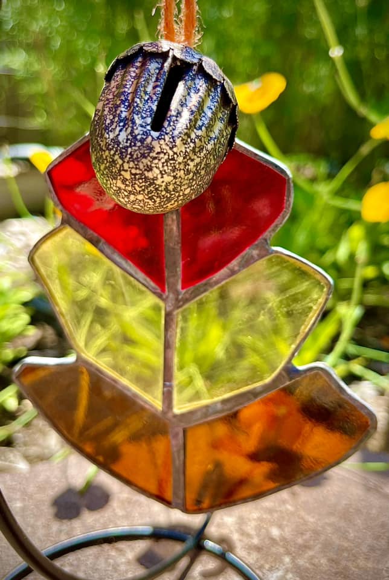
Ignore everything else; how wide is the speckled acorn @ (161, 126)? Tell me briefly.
I'd put it at 0.04 meters.
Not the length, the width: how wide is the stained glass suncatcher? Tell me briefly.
0.09 meters wide.
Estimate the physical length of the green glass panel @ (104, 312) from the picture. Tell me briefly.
Looks like 0.06 meters.
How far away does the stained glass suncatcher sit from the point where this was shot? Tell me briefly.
Close to 0.24 meters.
